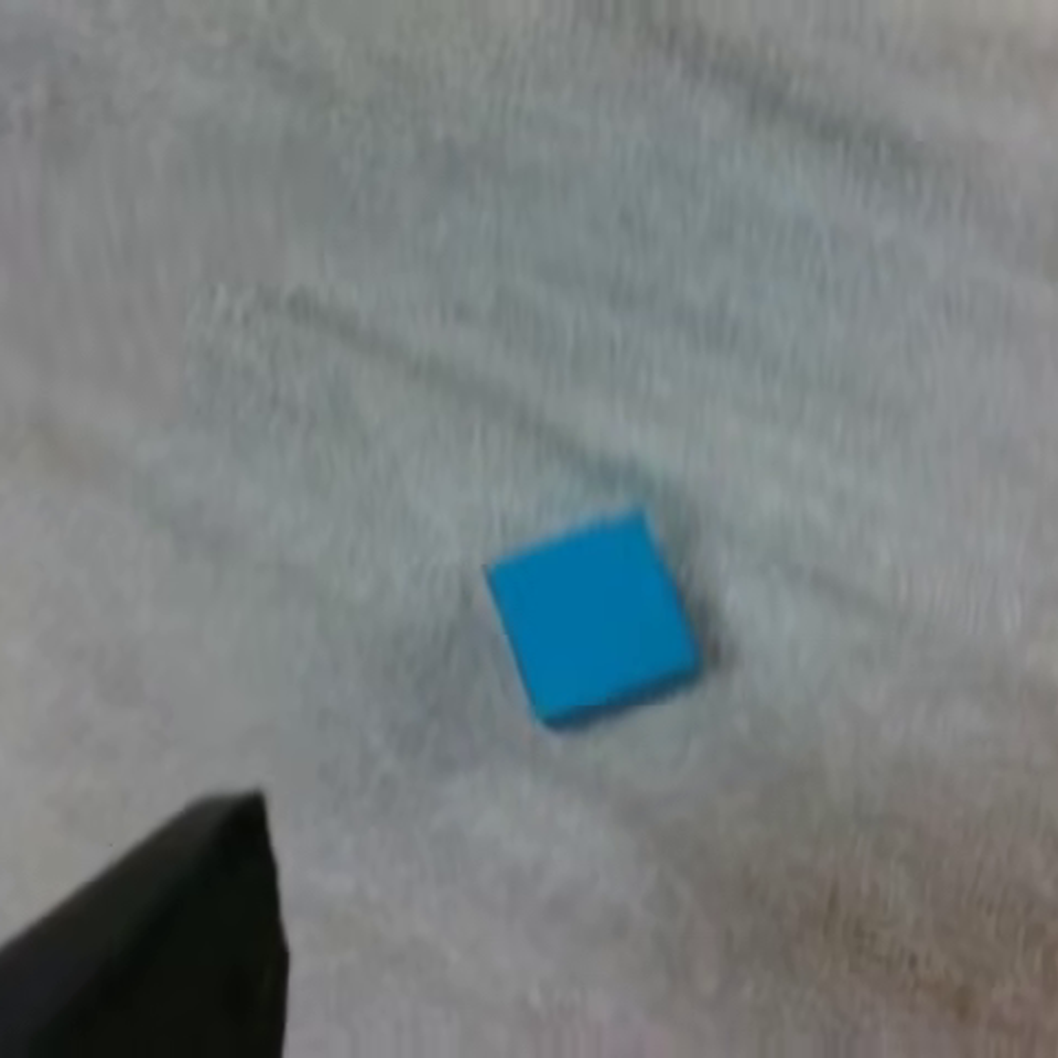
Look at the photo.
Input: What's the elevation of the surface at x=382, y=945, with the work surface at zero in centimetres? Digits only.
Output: 0.0
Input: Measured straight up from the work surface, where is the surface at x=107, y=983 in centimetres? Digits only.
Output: 26.3
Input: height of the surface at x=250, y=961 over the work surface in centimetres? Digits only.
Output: 24.1
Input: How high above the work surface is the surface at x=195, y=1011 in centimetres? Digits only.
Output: 25.0
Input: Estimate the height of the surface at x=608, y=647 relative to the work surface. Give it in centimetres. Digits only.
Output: 3.6
